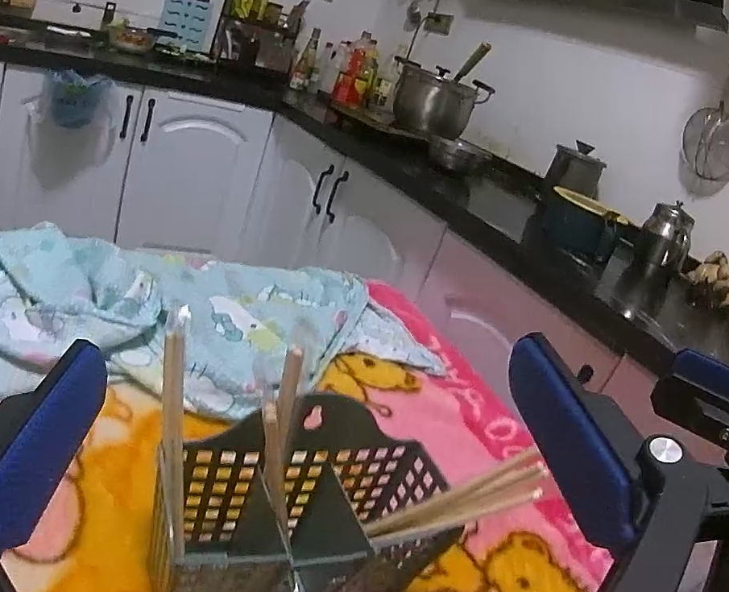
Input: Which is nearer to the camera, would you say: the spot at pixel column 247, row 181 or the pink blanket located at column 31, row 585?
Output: the pink blanket located at column 31, row 585
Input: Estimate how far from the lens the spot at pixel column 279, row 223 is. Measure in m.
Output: ~1.382m
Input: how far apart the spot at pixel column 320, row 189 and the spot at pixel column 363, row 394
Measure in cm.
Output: ~74.0cm
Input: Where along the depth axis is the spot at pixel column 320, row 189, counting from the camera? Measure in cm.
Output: ~119.2cm
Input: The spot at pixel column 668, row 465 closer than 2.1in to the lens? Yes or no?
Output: no
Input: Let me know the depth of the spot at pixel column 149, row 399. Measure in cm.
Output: ~42.7cm
